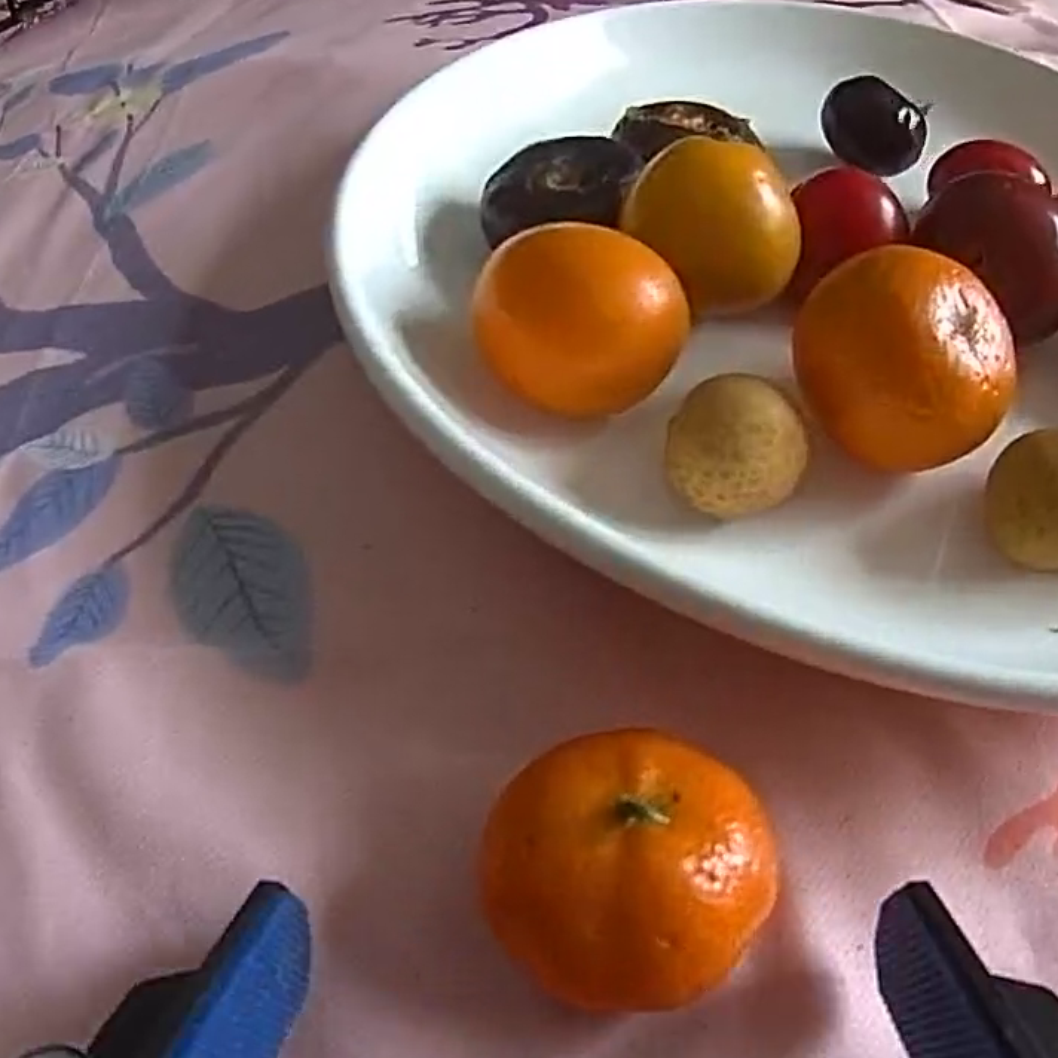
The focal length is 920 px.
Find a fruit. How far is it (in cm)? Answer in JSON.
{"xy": [626, 850], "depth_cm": 10.5}
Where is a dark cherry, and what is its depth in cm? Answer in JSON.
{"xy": [1014, 234], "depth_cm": 16.2}
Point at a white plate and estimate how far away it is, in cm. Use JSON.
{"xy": [872, 575], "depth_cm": 15.1}
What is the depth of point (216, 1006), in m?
0.09
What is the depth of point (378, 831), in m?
0.13
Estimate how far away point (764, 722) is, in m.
0.14
